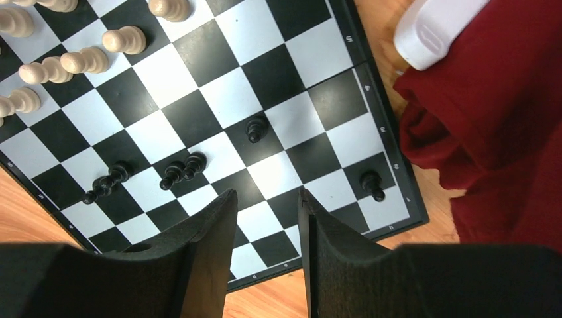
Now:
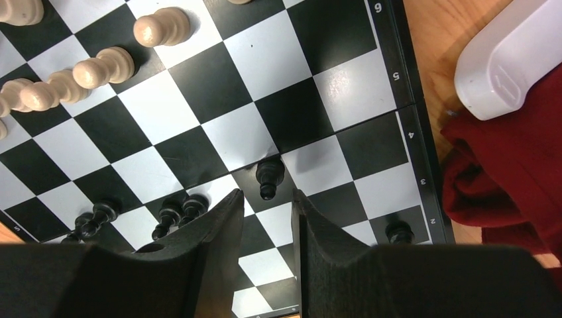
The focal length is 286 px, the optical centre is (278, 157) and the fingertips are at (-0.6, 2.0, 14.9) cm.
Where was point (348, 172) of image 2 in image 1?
[320, 124]
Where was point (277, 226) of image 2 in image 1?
[265, 179]
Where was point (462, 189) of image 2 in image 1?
[413, 131]
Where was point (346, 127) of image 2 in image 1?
[314, 84]
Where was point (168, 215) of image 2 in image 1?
[173, 171]
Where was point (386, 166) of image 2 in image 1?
[351, 117]
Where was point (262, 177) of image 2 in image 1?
[250, 131]
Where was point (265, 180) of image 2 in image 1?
[252, 131]
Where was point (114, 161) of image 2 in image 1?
[128, 125]
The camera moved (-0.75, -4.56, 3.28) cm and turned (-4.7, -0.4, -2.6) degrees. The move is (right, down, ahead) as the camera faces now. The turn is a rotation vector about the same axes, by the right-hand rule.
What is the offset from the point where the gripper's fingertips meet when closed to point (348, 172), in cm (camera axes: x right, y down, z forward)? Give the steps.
Same point in image 1: (320, 124)
Lens distortion: small
With the camera's turn undone = (320, 124) rotated by (4.7, 0.4, 2.6) degrees = (325, 102)
Disparity in y = 102 - 172 = -70 px
Pixels from centre = 102 - 157 = -55 px
Depth = (focal length · move down - pixels from centre · move ahead) / disparity = (286 · (-4.56) - (-55) · 3.28) / (-70) = (-1304.16 - (-180.4)) / (-70) = -1123.76 / (-70) = 16.1 cm
Right of the camera = (x - centre x) · depth / focal length = (348 - 278) · 16.1 / 286 = 3.9 cm
Down from the camera = (y - centre y) · depth / focal length = (172 - 157) · 16.1 / 286 = 0.8 cm
Offset = (right, down, depth) - fingertips = (3.9, 0.8, 16.1) - (-0.6, 2.0, 14.9) = (4.5, -1.2, 1.2) cm
Would the fingertips close on that exact spot? no
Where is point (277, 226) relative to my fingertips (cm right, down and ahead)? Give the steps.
Same point in image 1: (265, 179)
Lens distortion: small
With the camera's turn undone = (265, 179) rotated by (4.7, 0.4, 2.6) degrees = (267, 155)
Disparity in y = 155 - 226 = -71 px
Pixels from centre = 155 - 157 = -2 px
Depth = (focal length · move down - pixels from centre · move ahead) / disparity = (286 · (-4.56) - (-2) · 3.28) / (-71) = (-1304.16 - (-6.56)) / (-71) = -1297.6 / (-71) = 18.3 cm
Right of the camera = (x - centre x) · depth / focal length = (277 - 278) · 18.3 / 286 = -0.1 cm
Down from the camera = (y - centre y) · depth / focal length = (226 - 157) · 18.3 / 286 = 4.4 cm
Offset = (right, down, depth) - fingertips = (-0.1, 4.4, 18.3) - (-0.6, 2.0, 14.9) = (0.5, 2.4, 3.4) cm
Would the fingertips close on that exact spot? no
